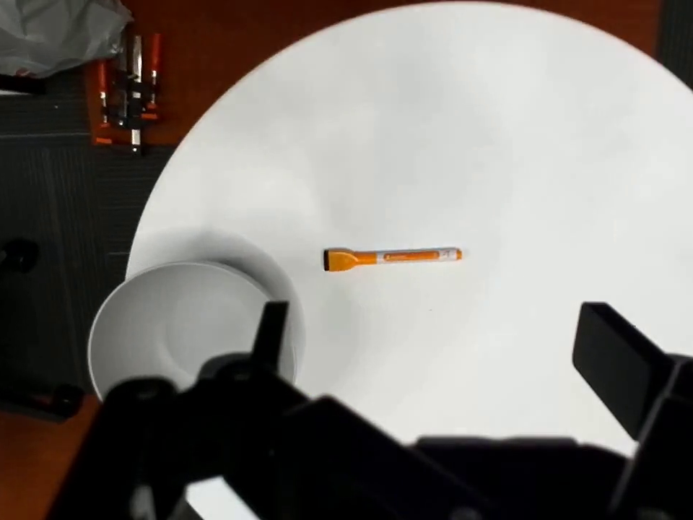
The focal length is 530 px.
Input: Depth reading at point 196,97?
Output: 111.6 centimetres
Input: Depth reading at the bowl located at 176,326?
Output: 47.6 centimetres
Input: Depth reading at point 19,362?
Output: 124.9 centimetres
